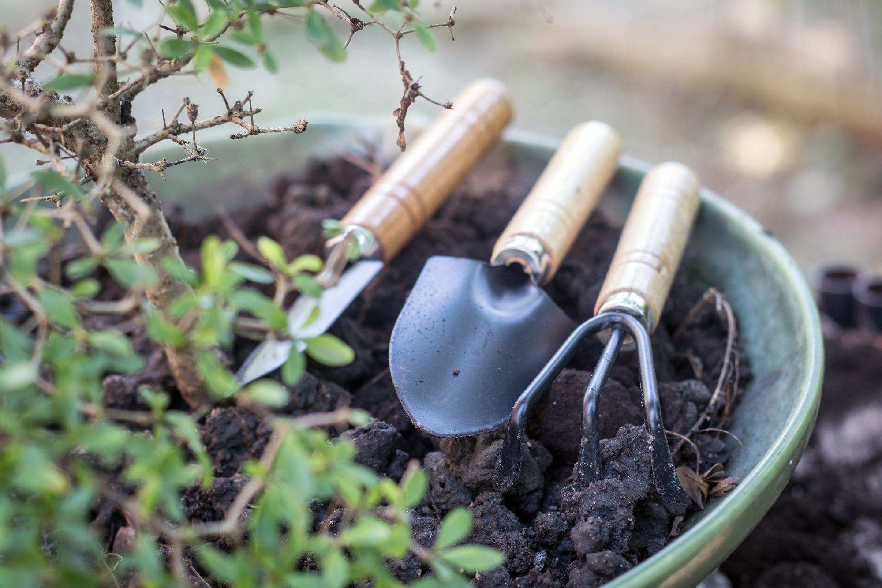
### what is distance between the garden trowel at (497,301) and the black plastic pot at (837,292)
(Unit: cm) Reply in plain English.
Just about 34.7 centimetres.

### Looking at this photo, what's the depth of the black plastic pot at (837,292), in cm? Reply in plain English.
Estimated at 62.3 centimetres.

### What's the distance between the light wooden handle at (432,166) and the curved metal tine at (654,416), in cm? Reply in plain English.
The distance is about 15.7 centimetres.

